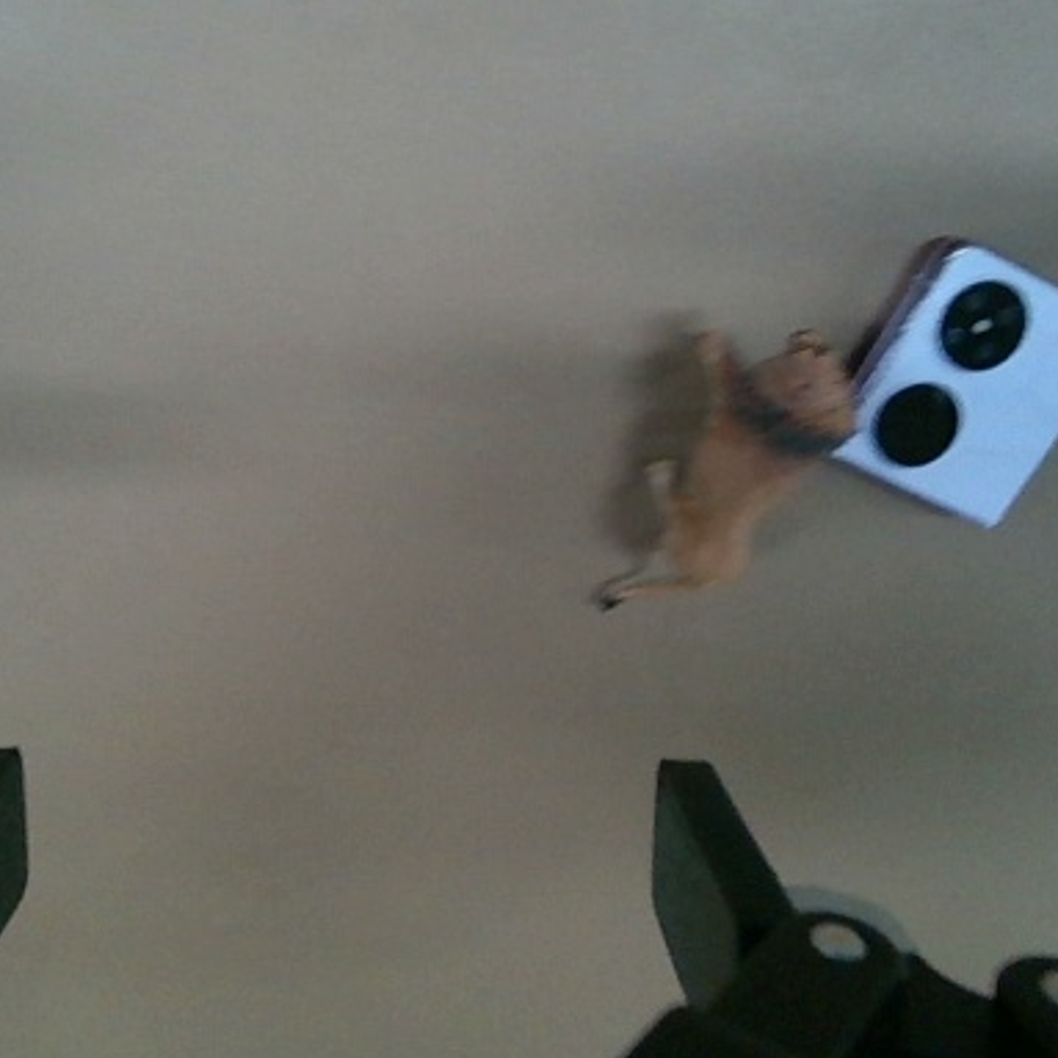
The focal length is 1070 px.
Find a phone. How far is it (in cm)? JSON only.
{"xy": [982, 363], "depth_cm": 36.4}
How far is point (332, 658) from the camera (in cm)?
41.3
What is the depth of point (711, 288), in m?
0.369
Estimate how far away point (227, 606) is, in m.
0.404
